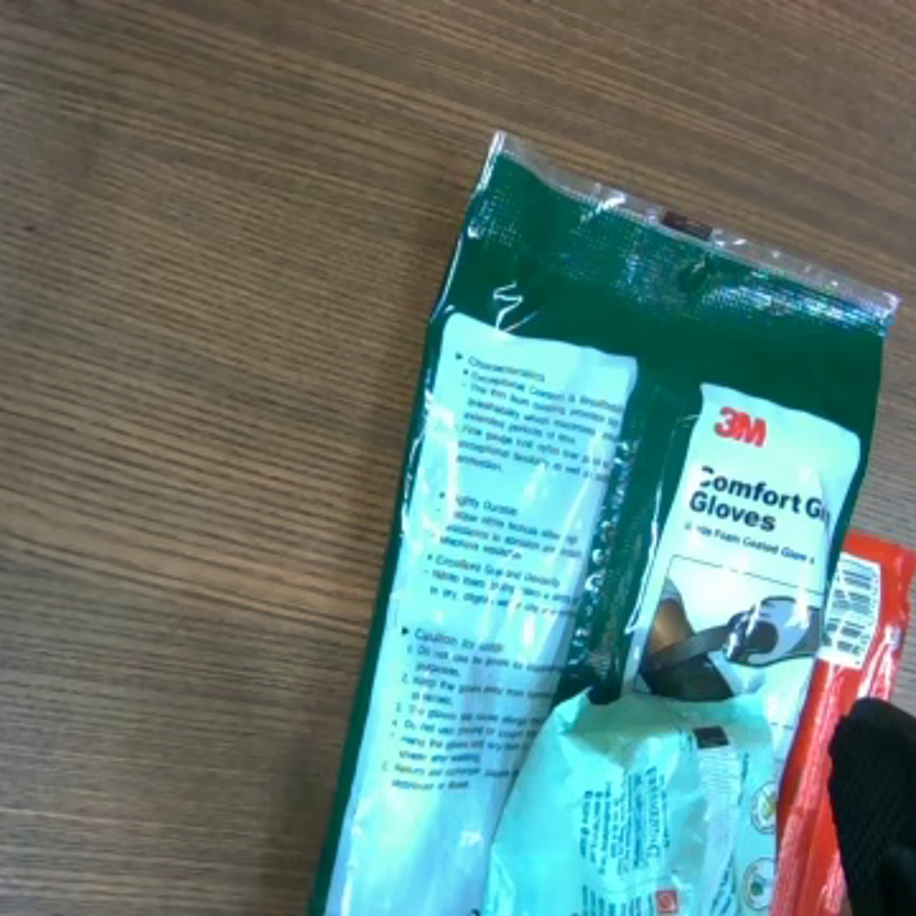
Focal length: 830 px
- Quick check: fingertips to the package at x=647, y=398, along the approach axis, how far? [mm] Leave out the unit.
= 127
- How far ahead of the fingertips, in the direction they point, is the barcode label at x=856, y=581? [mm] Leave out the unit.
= 128
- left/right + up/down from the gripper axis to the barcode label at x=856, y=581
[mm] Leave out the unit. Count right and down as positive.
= (131, 64)
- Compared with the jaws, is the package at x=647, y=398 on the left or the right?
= right
